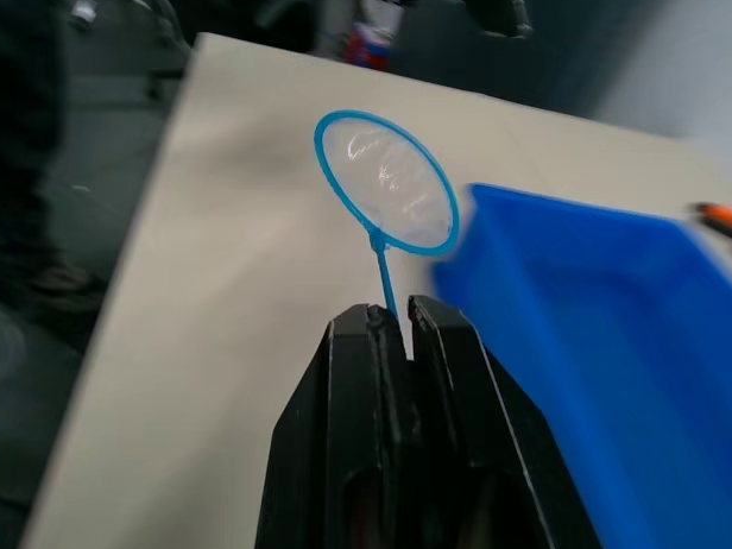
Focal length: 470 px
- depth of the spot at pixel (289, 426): 0.064 m.
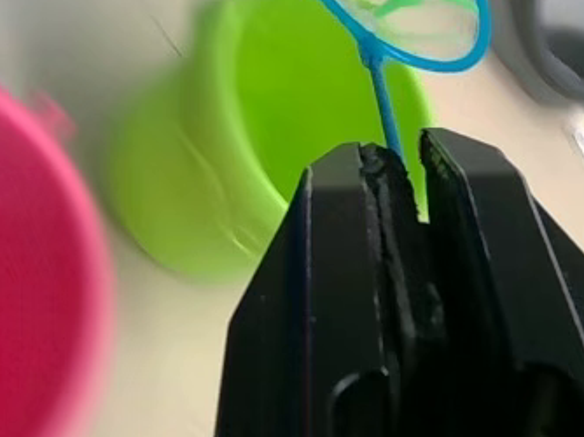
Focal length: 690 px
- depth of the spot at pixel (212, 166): 0.211 m.
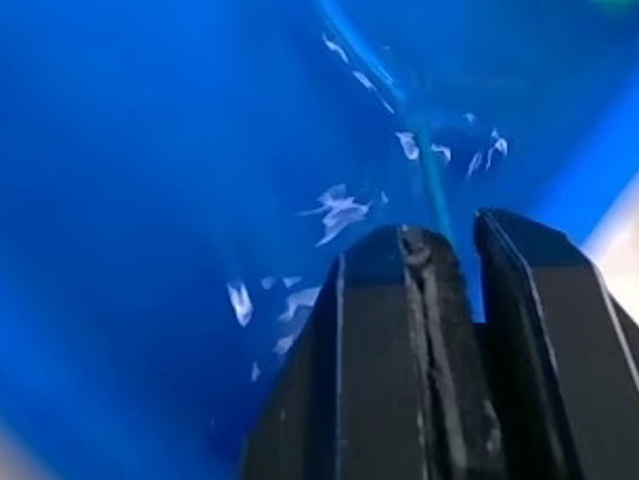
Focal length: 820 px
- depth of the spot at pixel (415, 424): 0.059 m.
